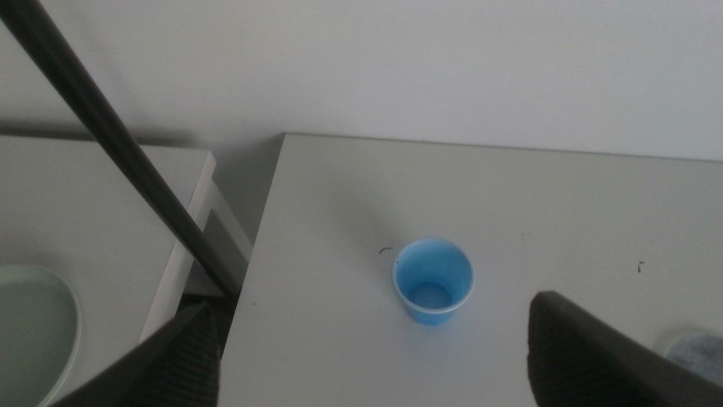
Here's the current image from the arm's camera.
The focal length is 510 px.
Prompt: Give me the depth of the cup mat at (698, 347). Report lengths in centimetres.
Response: 45.7 cm

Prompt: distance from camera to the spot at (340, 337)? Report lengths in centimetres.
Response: 49.6 cm

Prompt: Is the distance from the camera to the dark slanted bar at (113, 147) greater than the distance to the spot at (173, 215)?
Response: Nope

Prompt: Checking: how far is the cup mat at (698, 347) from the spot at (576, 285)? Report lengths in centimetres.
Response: 11.3 cm

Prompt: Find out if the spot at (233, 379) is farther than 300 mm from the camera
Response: Yep

